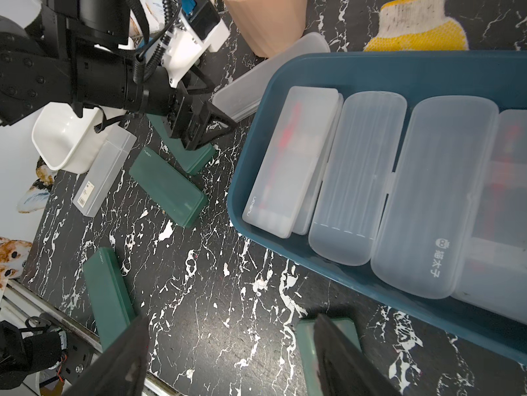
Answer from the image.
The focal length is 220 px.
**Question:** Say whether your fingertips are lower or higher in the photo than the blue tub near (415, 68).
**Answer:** lower

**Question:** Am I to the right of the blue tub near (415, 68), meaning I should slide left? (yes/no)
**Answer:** no

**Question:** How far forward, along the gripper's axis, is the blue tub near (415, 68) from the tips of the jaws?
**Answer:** 0.237 metres

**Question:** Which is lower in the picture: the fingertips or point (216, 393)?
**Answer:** point (216, 393)

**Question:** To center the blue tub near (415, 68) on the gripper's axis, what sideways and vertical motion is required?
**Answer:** 0.215 metres right; 0.101 metres up

